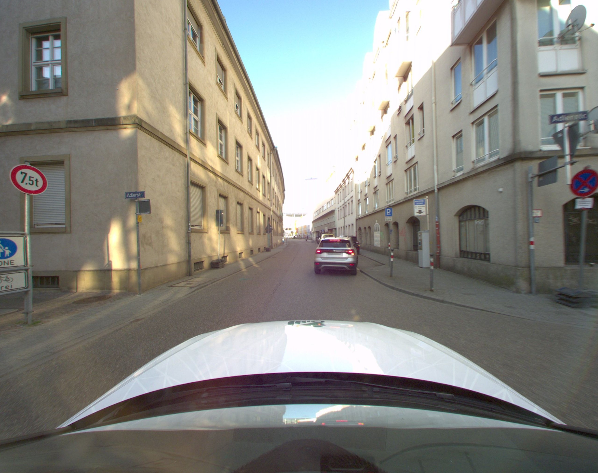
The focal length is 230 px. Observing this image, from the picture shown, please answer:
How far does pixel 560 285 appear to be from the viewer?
5.76 m

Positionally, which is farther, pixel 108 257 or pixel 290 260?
pixel 290 260

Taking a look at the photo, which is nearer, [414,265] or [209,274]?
[209,274]

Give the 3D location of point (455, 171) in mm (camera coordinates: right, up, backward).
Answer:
(6012, 2456, -8546)

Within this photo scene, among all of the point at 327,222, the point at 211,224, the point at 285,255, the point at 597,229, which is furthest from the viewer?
the point at 327,222

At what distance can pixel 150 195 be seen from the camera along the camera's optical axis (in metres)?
7.39

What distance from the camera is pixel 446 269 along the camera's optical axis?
29.6 feet

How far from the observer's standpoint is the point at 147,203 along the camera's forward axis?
673 cm

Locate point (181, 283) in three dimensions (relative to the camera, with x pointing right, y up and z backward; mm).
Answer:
(-3964, -1551, -7699)

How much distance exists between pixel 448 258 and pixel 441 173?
3.47 m

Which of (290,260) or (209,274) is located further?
(290,260)

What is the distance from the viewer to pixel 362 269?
996 centimetres

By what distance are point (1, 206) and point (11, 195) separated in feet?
1.60

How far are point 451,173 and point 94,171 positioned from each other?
1239cm

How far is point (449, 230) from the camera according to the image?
8867mm

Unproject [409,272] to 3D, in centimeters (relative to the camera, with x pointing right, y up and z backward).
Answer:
(434, -138, -878)

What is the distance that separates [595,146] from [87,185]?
14319 millimetres

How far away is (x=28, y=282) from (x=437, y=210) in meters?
12.5

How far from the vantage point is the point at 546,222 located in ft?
19.1

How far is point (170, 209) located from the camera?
8394 millimetres

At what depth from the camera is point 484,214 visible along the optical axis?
24.2 ft

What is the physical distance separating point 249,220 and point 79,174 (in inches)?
488

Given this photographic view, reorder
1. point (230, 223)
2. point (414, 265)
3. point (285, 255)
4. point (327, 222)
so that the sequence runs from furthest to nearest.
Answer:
point (327, 222)
point (285, 255)
point (230, 223)
point (414, 265)
